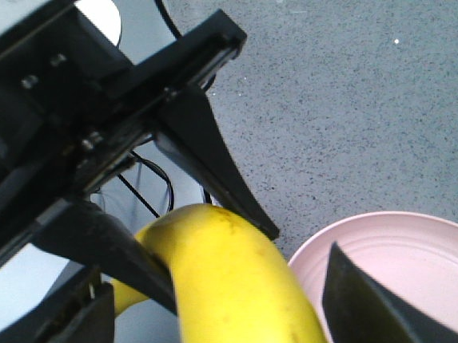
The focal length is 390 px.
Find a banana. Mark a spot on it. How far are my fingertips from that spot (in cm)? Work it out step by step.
Where the fingertips would meet: pixel (217, 290), depth: about 11.7 cm
Banana: pixel (250, 327), depth: about 9.6 cm
Ahead = object depth - fingertip depth = 9.6 - 11.7 = -2.1 cm
Right of the fingertips: about 0.7 cm
Down from the fingertips: about 0.3 cm
Total distance = sqrt(ahead^2 + right^2 + down^2) = sqrt((-2.1)^2 + 0.7^2 + 0.3^2) = 2.2 cm
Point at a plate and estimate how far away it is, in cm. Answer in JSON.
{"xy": [412, 251], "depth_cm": 33.1}
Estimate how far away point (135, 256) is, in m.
0.153
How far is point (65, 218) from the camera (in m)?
0.145
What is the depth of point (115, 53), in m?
0.152
